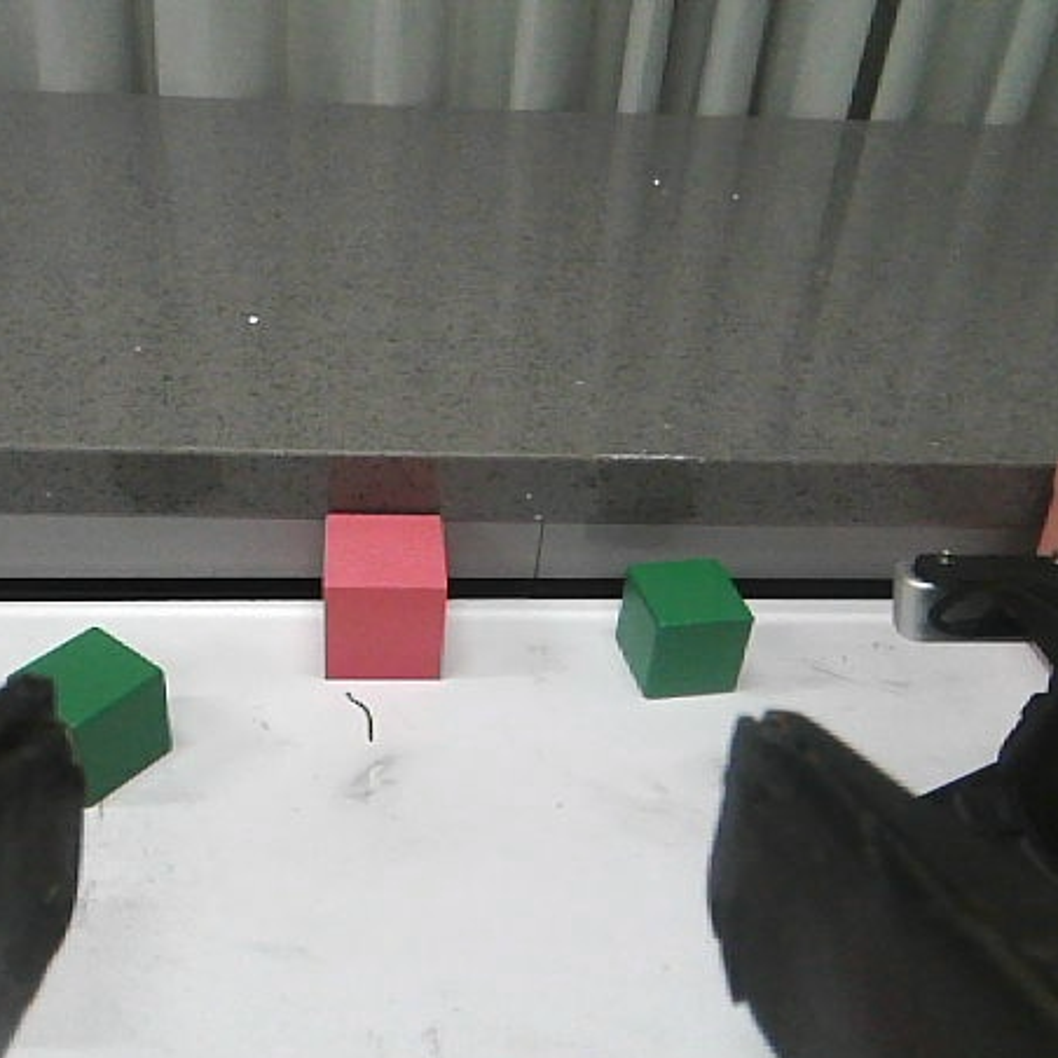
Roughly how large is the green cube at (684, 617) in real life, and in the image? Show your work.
Physical size ≈ 6.7 cm
Endpoints: (684, 560), (684, 694)
Size in pixels = 694 - 560 = 134 px
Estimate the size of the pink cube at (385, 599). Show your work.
Physical size ≈ 8.1 cm
Endpoints: (385, 516), (385, 677)
Size in pixels = 677 - 516 = 161 px
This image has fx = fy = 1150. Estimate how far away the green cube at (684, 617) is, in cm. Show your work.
Depth = focal length · physical size / size in pixels = 1150 · 6.7 / 134 = 57.5 cm
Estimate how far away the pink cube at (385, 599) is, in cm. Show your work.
Depth = focal length · physical size / size in pixels = 1150 · 8.1 / 161 = 57.9 cm
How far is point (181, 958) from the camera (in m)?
0.445
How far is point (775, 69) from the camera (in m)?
1.138
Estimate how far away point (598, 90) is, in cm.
113.1
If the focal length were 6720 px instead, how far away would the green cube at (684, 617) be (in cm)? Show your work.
Depth = focal length · physical size / size in pixels = 6720 · 6.7 / 134 = 336.0 cm
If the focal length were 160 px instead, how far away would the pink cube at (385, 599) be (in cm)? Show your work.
Depth = focal length · physical size / size in pixels = 160 · 8.1 / 161 = 8.0 cm
